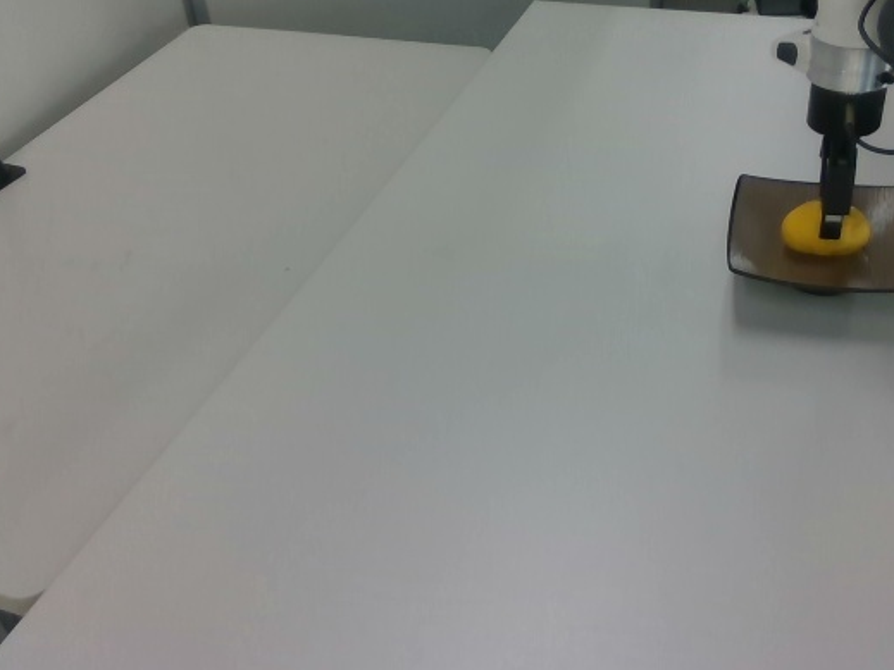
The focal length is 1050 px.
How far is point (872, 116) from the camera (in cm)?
107.6
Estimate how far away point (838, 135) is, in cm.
108.7
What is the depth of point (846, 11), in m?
1.009
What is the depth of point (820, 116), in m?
1.090
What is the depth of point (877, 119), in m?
1.084
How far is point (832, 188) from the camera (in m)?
1.086
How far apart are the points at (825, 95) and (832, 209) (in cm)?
11.8
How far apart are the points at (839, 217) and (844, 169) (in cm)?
6.6
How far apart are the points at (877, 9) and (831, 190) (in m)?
0.187
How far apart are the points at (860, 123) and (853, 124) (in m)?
0.007
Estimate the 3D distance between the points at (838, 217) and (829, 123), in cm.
10.4
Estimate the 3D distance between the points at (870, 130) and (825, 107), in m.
0.053
